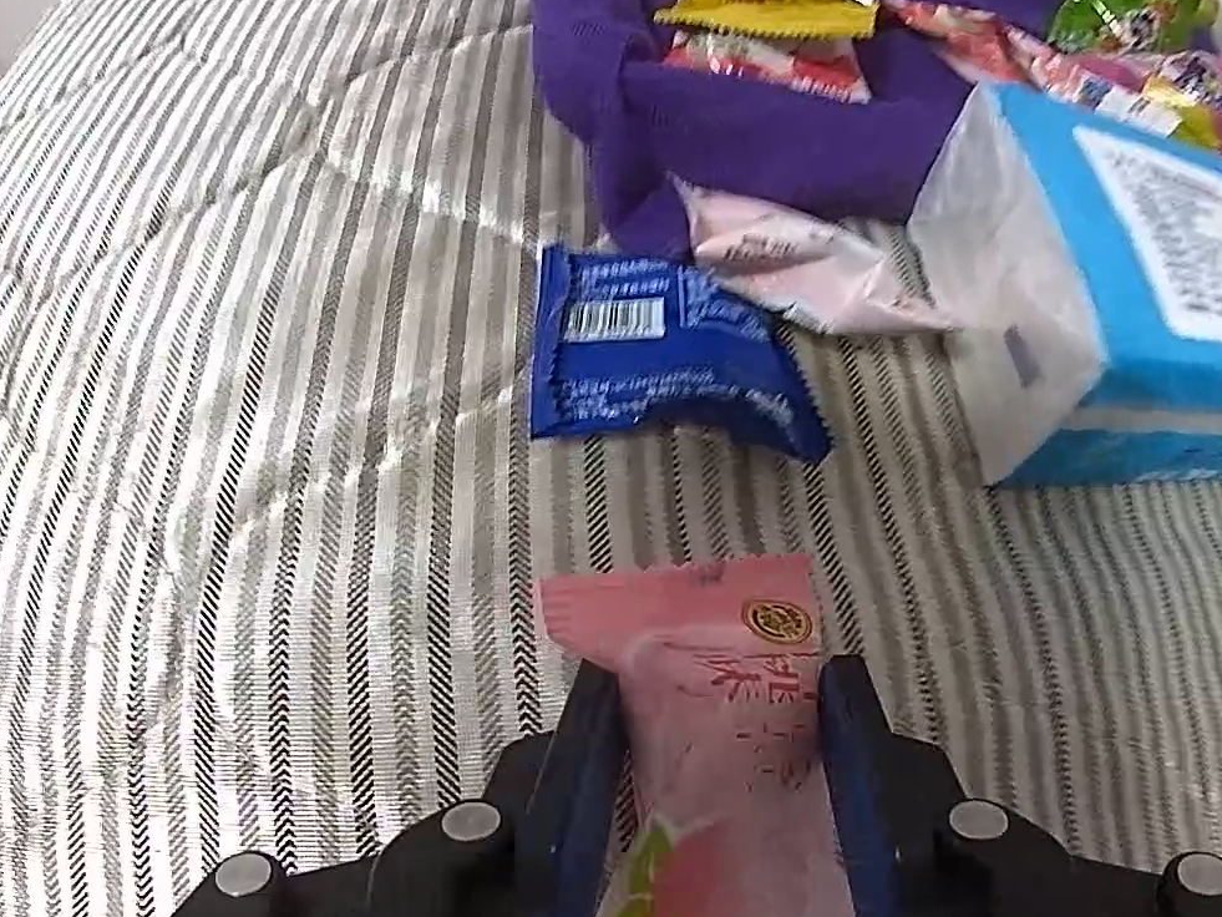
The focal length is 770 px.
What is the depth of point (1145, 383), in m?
0.139
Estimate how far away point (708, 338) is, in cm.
15.8
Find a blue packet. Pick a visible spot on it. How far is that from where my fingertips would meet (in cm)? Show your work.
Where the fingertips would meet: pixel (719, 681), depth ≈ 13.1 cm
Blue packet: pixel (633, 339), depth ≈ 15.7 cm
Forward = object depth − fingertip depth = 15.7 − 13.1 = 2.6 cm
Right of the fingertips ≈ -1.8 cm
Down from the fingertips ≈ -6.4 cm
Straight-line distance = √(forward² + right² + down²) = √(2.6² + (-1.8)² + (-6.4)²) = 7.1 cm
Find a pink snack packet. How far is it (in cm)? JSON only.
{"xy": [723, 906], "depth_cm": 9.3}
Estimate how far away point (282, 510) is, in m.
0.138
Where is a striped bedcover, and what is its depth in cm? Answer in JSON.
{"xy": [176, 530], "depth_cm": 12.9}
